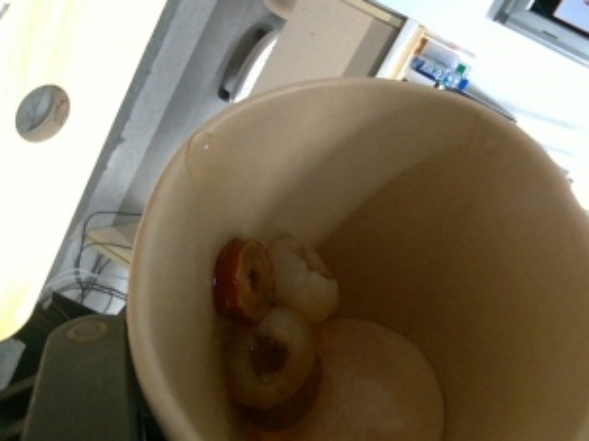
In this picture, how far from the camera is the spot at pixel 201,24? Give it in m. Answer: 1.532m
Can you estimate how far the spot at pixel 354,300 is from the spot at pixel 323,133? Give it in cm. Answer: 7.3cm
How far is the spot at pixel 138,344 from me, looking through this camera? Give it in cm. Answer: 6.3cm
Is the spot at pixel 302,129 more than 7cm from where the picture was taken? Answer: yes
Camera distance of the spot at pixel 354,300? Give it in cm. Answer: 15.4cm
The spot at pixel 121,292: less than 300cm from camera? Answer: yes
